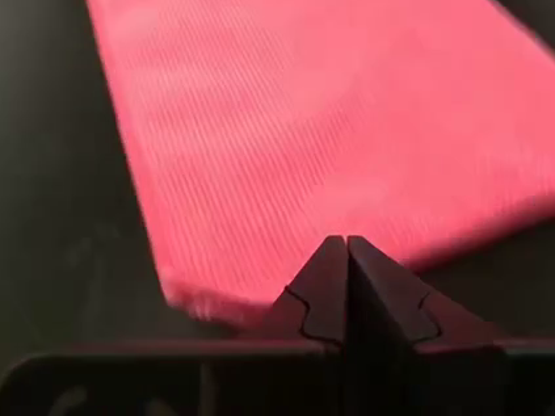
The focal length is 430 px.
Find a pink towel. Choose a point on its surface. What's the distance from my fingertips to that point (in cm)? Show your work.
Where the fingertips would meet: at (347, 258), depth: about 11.0 cm
Pink towel: at (347, 105), depth: about 14.1 cm
Ahead = object depth - fingertip depth = 14.1 - 11.0 = 3.1 cm
Right of the fingertips: about 0.3 cm
Down from the fingertips: about -4.5 cm
Total distance = sqrt(ahead^2 + right^2 + down^2) = sqrt(3.1^2 + 0.3^2 + (-4.5)^2) = 5.5 cm
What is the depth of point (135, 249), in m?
0.136
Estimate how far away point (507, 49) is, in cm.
14.8
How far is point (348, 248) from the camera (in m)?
0.096
